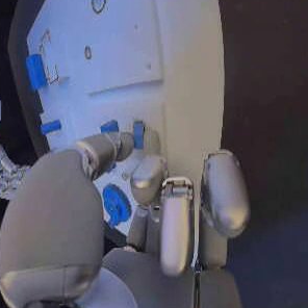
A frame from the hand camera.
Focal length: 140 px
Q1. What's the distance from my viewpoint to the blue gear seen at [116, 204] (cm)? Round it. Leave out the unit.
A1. 21

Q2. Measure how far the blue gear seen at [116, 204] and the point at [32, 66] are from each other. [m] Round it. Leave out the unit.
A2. 0.27

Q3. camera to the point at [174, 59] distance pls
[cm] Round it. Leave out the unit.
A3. 11

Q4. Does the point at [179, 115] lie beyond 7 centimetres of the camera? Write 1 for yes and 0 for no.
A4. 1

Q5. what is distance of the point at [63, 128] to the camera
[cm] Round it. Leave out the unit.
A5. 23

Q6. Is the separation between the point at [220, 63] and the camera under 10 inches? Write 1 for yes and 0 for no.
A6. 1

